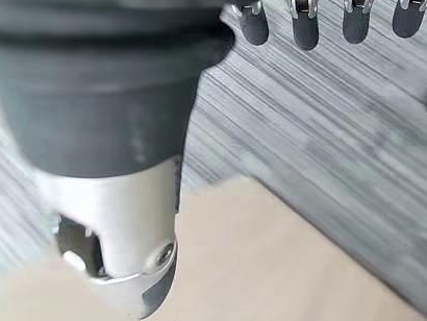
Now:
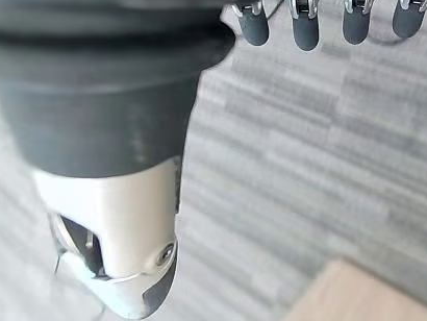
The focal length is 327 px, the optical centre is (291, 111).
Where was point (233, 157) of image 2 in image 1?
hidden
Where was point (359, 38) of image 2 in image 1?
on the gripper
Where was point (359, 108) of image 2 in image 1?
hidden
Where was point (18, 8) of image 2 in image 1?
on the gripper
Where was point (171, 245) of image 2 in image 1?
on the gripper
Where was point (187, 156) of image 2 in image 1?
hidden
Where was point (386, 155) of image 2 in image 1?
[321, 89]
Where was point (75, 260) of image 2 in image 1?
on the gripper
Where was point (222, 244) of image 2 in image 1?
hidden
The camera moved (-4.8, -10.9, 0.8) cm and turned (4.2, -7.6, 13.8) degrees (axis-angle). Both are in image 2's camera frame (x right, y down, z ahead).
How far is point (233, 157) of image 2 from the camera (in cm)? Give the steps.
Same point in image 1: hidden, so can't triangulate
Depth by eye ≈ 83.4 cm
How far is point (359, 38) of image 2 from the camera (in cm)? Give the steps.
Same point in image 1: it moves with the camera, so can't triangulate
Depth by eye ≈ 20.3 cm
